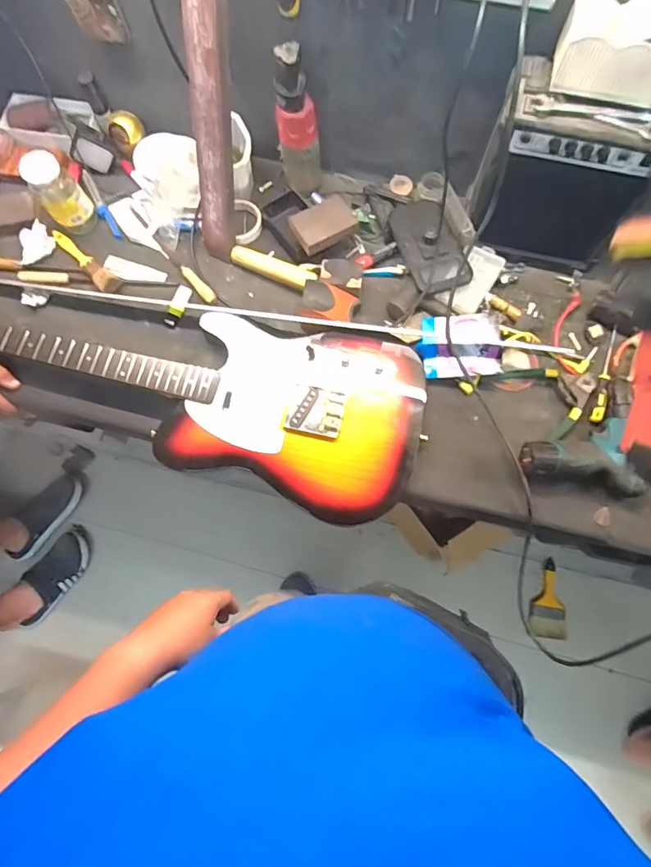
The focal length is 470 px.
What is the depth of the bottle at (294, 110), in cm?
79.1
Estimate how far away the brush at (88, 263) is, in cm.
85.6
